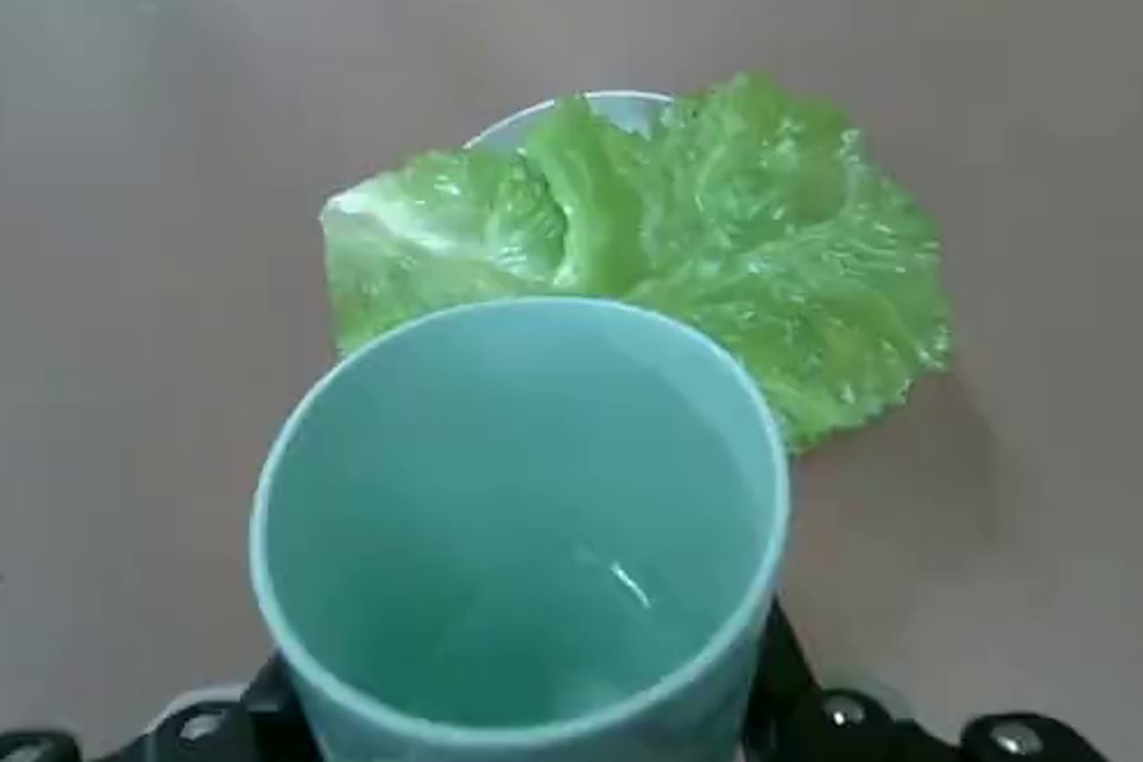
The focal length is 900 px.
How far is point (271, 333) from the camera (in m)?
0.319
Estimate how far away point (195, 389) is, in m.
0.317
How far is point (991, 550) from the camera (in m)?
0.227
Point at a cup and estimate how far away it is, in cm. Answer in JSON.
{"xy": [520, 513], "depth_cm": 15.2}
